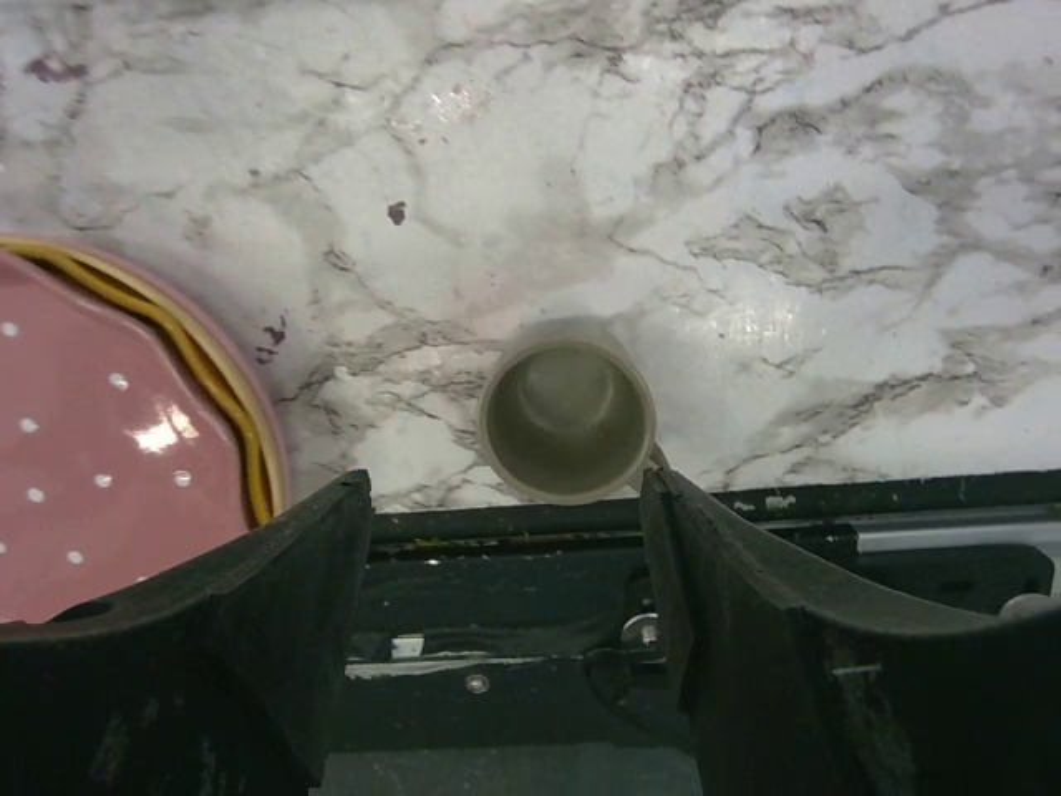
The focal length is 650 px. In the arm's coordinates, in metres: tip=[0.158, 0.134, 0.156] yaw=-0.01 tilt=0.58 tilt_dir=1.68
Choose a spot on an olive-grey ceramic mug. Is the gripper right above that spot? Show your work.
Olive-grey ceramic mug: pixel (566, 405)
Spot straight below the gripper: (547, 355)
Error right in the image ~ 0.008 m
Error up in the image ~ -0.024 m
Image right, in the arm's axes = (cos(yaw), sin(yaw)) = (cos(-0.01), sin(-0.01)) = (1.000, -0.010)
Image up, in the arm's axes = (-sin(yaw), cos(yaw)) = (0.010, 1.000)
Move = error right * image right + error up * image up = 0.008 * (1.000, -0.010) + (-0.024) * (0.010, 1.000) = (0.008, -0.024) m
Target = tip + move = (0.158, 0.134) + (0.008, -0.024) = (0.166, 0.110) m
Length of the move = sqrt(0.008**2 + (-0.024)**2) = 0.025 m
Lined up (within 0.02 m)? 0.025 >= 0.02, so no
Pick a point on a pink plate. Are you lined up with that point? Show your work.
Pink plate: pixel (120, 460)
Spot straight below the gripper: (547, 355)
Error right in the image ~ -0.172 m
Error up in the image ~ -0.034 m
Image right, in the arm's axes = (cos(yaw), sin(yaw)) = (cos(-0.01), sin(-0.01)) = (1.000, -0.010)
Image up, in the arm's axes = (-sin(yaw), cos(yaw)) = (0.010, 1.000)
Move = error right * image right + error up * image up = -0.172 * (1.000, -0.010) + (-0.034) * (0.010, 1.000) = (-0.172, -0.032) m
Target = tip + move = (0.158, 0.134) + (-0.172, -0.032) = (-0.014, 0.102) m
Length of the move = sqrt((-0.172)**2 + (-0.032)**2) = 0.175 m
Lined up (within 0.02 m)? 0.175 >= 0.02, so no
